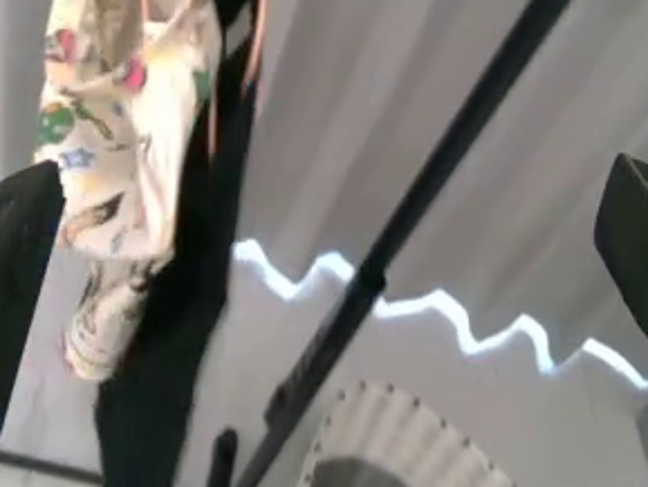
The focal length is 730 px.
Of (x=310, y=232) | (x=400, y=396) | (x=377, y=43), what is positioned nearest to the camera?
(x=400, y=396)

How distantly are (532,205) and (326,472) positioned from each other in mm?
657

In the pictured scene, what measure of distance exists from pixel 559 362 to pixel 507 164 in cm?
55.4

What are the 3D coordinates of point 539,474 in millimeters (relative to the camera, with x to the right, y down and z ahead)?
(415, 447, 1472)

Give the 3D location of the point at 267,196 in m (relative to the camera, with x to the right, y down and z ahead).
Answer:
(-0.109, -0.090, 1.376)

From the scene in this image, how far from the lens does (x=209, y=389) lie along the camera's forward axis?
4.374 ft

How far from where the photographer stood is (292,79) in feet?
3.805

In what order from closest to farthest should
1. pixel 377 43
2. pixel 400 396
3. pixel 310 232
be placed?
1. pixel 400 396
2. pixel 377 43
3. pixel 310 232

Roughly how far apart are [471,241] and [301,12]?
60.2cm

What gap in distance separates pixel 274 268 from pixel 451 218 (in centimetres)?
37.8

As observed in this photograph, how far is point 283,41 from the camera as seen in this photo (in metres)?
1.101

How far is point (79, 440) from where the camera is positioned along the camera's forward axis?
1180 mm

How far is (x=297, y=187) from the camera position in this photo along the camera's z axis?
53.22 inches

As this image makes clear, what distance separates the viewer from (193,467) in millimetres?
1238

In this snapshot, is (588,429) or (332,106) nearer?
(332,106)

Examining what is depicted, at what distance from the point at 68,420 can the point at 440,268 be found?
0.771 meters

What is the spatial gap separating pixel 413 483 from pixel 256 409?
0.409 m

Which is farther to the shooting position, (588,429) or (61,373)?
(588,429)

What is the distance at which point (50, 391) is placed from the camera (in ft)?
3.988

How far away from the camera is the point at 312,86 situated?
1175 millimetres

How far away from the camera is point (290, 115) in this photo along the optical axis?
1219 mm

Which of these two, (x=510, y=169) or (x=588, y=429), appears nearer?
(x=510, y=169)

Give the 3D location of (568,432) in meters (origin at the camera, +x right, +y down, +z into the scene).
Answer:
(0.497, 0.384, 1.548)
